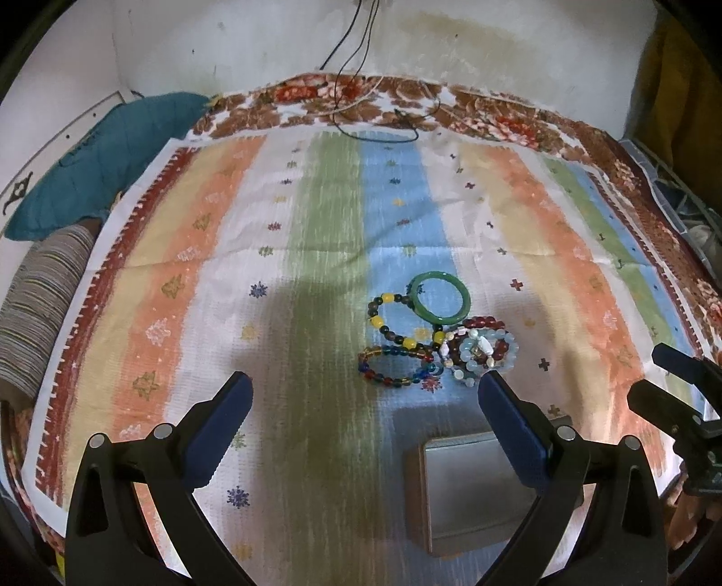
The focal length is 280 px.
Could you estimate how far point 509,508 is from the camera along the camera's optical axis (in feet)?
0.605

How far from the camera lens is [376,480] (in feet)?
0.673

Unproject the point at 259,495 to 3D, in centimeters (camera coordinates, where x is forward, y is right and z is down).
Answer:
(18.6, -9.4, 17.5)

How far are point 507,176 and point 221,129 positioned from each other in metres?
0.737

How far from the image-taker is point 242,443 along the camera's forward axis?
0.212m

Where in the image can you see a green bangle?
(441, 297)

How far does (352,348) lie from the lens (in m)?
0.282

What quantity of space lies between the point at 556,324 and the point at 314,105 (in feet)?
2.568

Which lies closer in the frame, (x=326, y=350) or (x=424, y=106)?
(x=326, y=350)

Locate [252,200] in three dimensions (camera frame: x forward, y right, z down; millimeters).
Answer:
(415, -188, -162)

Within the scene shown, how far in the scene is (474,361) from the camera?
10.43 inches

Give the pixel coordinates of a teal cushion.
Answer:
(104, 153)

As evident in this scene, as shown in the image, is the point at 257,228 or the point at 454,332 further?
the point at 257,228

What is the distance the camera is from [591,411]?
0.233 meters

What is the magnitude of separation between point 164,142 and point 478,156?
0.805m

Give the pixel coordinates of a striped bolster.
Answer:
(36, 311)

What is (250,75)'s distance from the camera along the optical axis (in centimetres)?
64.1

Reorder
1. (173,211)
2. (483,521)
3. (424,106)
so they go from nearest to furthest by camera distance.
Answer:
1. (483,521)
2. (173,211)
3. (424,106)

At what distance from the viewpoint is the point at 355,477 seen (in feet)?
0.673

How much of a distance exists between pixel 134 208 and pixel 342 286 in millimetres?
498

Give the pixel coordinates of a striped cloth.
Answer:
[316, 271]
